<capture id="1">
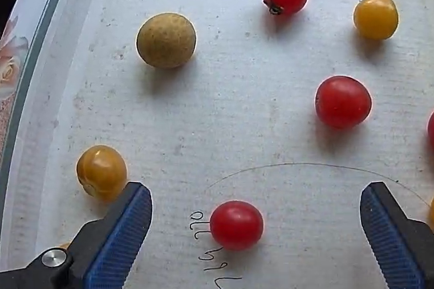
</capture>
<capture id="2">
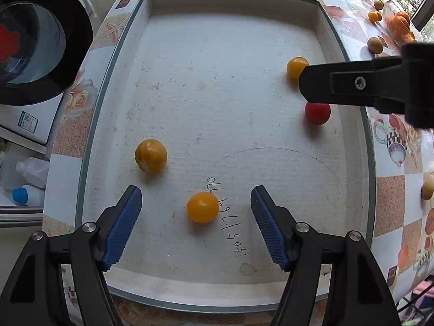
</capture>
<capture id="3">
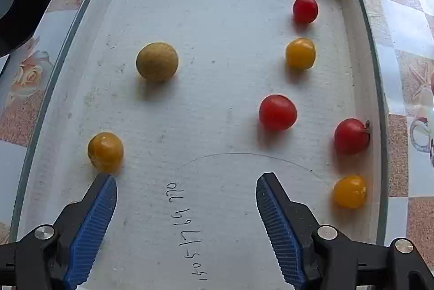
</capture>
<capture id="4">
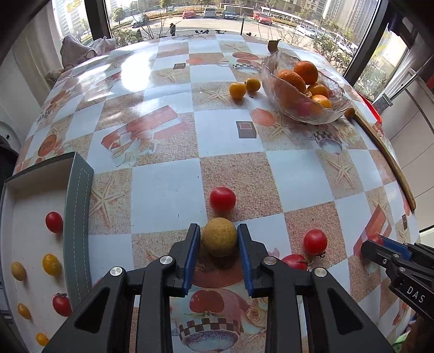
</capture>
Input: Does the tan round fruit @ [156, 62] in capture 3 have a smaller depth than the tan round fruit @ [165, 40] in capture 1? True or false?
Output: false
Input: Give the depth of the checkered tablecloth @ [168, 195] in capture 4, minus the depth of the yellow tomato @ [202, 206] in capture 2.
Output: 23 millimeters
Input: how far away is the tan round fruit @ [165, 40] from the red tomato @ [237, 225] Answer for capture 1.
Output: 82 millimeters
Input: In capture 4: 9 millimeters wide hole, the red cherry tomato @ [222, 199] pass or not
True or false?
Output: false
